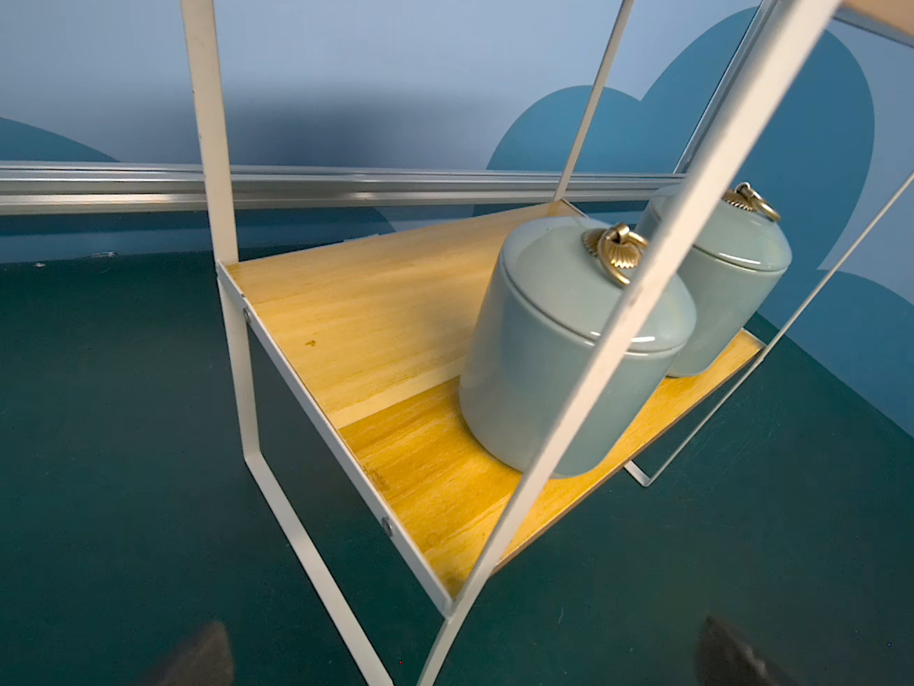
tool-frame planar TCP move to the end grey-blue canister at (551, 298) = right 29mm, then up 34mm
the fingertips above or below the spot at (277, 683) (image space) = above
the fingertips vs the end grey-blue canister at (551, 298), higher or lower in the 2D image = lower
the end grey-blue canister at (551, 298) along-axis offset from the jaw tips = 83mm
